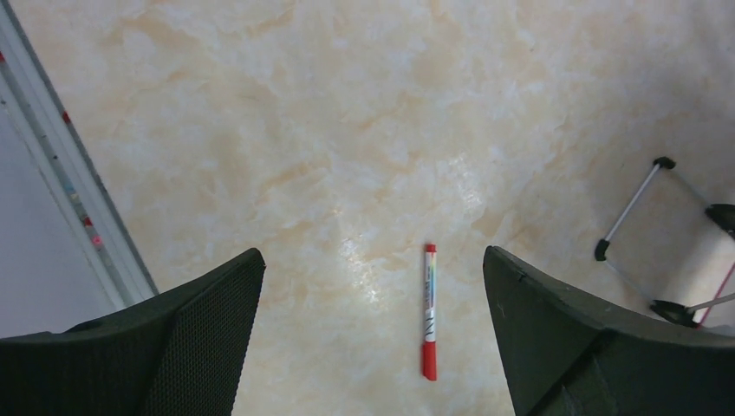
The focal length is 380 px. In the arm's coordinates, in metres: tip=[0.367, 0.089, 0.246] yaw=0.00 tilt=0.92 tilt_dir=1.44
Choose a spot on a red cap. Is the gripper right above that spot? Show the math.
Red cap: pixel (430, 346)
Where the gripper would land: (336, 237)
Gap right in the picture ≈ 0.098 m
Gap up in the picture ≈ -0.115 m
Picture right, in the arm's axes = (cos(yaw), sin(yaw)) = (cos(0.00), sin(0.00)) = (1.000, 0.000)
Picture up, in the arm's axes = (-sin(yaw), cos(yaw)) = (0.000, 1.000)
Move = gap right × picture right + gap up × picture up = 0.098 × (1.000, 0.000) + (-0.115) × (0.000, 1.000) = (0.098, -0.115) m
Target = tip + move = (0.367, 0.089) + (0.098, -0.115) = (0.465, -0.026) m
Distance to move = √(0.098² + (-0.115)²) = 0.151 m
Lined up (within 0.02 m)? 0.151 ≥ 0.02, so no
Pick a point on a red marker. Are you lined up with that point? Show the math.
Red marker: pixel (430, 283)
Where the gripper would land: (336, 237)
Gap right in the picture ≈ 0.099 m
Gap up in the picture ≈ -0.050 m
Picture right, in the arm's axes = (cos(yaw), sin(yaw)) = (cos(0.00), sin(0.00)) = (1.000, 0.000)
Picture up, in the arm's axes = (-sin(yaw), cos(yaw)) = (0.000, 1.000)
Move = gap right × picture right + gap up × picture up = 0.099 × (1.000, 0.000) + (-0.050) × (0.000, 1.000) = (0.099, -0.050) m
Target = tip + move = (0.367, 0.089) + (0.099, -0.050) = (0.466, 0.039) m
Distance to move = √(0.099² + (-0.050)²) = 0.111 m
Lined up (within 0.02 m)? 0.111 ≥ 0.02, so no
